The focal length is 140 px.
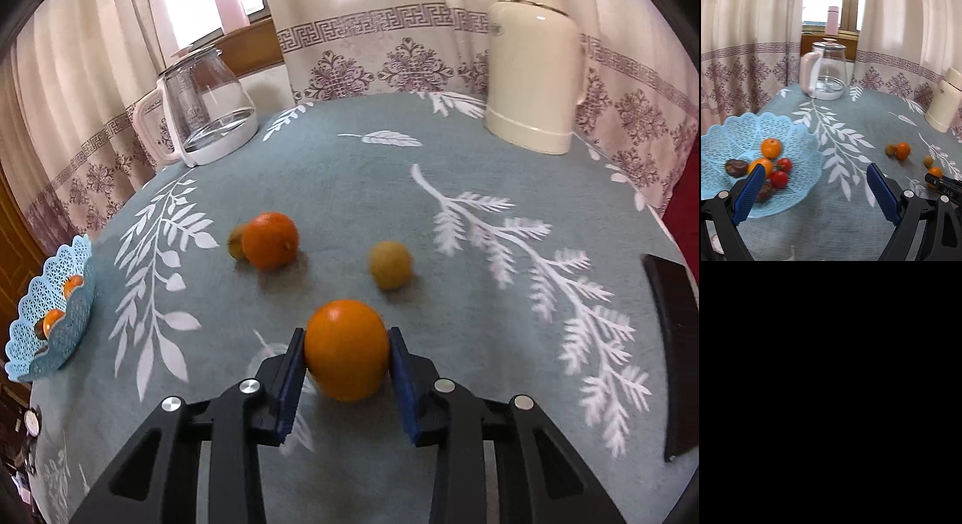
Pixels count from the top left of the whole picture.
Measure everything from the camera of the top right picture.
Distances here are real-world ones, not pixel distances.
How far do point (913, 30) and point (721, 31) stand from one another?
0.934 metres

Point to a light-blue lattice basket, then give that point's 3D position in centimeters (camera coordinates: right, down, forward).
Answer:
[720,138], at (-20.6, 1.6, 20.6)

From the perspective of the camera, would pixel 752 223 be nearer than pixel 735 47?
Yes

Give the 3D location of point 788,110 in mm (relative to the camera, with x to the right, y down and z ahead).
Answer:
(-119, -56, 379)

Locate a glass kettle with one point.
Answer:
[825,73]

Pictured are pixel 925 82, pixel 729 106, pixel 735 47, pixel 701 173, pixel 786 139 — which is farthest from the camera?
pixel 729 106

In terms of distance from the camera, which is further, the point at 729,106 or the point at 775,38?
the point at 729,106

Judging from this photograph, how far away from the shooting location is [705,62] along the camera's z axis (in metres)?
0.533

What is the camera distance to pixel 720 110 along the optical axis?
0.758 metres

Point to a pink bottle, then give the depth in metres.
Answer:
(831,20), 0.521 metres

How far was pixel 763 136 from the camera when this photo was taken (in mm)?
266

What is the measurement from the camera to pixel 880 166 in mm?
277

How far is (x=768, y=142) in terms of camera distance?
0.234 meters

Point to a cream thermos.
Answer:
[945, 100]

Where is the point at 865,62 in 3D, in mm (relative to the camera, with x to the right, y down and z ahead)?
(156, -293, 558)

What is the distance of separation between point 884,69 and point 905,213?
67.4 centimetres

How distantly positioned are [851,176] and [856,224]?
0.094 m

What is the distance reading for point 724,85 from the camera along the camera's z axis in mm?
575

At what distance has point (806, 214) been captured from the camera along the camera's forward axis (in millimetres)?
177

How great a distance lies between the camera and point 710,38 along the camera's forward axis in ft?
1.557

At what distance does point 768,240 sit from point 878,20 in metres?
0.759
